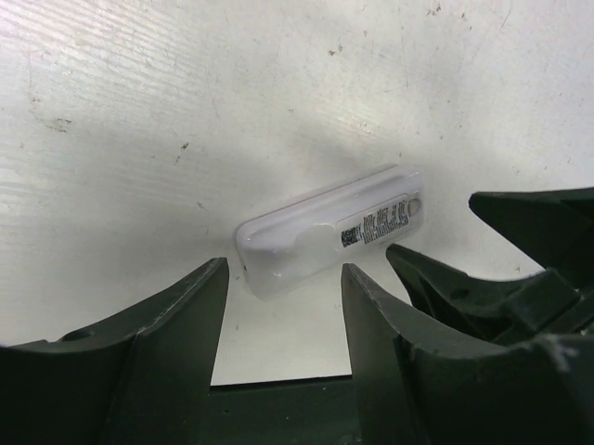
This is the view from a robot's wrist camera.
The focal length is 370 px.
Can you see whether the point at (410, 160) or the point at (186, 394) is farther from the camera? The point at (410, 160) is the farther one.
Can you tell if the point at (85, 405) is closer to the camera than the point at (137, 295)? yes
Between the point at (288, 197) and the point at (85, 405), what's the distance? Best guess: 169 millimeters.
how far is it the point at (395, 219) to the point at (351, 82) I get 88 millimeters.
